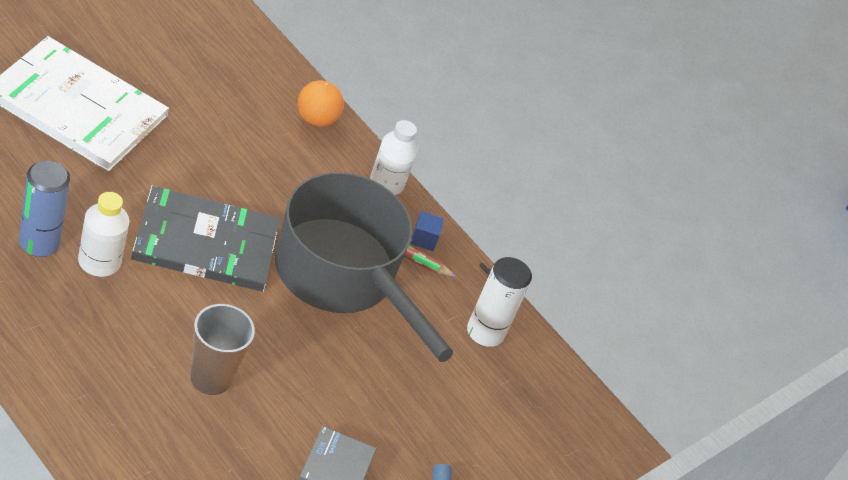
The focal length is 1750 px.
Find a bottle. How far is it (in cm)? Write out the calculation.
Location: (396, 157)
Opposite edges: (379, 149), (413, 162)
Span in pixels = √((413 - 379)² + (162 - 149)²) = 36 px
True span ≈ 5.2 cm
Distance from the camera = focal length · true span / span in pixels = 1750 · 5.2 / 36 = 252.8 cm
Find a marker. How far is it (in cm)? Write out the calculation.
Location: (427, 262)
Opposite edges: (406, 251), (454, 275)
Span in pixels = √((454 - 406)² + (275 - 251)²) = 54 px
True span ≈ 7.4 cm
Distance from the camera = focal length · true span / span in pixels = 1750 · 7.4 / 54 = 239.8 cm
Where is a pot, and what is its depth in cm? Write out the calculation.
Location: (349, 238)
Opposite edges: (355, 311), (402, 204)
Span in pixels = √((402 - 355)² + (311 - 204)²) = 117 px
True span ≈ 16.0 cm
Distance from the camera = focal length · true span / span in pixels = 1750 · 16.0 / 117 = 239.3 cm
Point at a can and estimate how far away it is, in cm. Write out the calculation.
Location: (499, 301)
Opposite edges: (481, 293), (517, 310)
Span in pixels = √((517 - 481)² + (310 - 293)²) = 40 px
True span ≈ 5.2 cm
Distance from the camera = focal length · true span / span in pixels = 1750 · 5.2 / 40 = 227.5 cm
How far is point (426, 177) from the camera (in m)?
3.78
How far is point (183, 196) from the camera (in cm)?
237.1
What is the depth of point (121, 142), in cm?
240.6
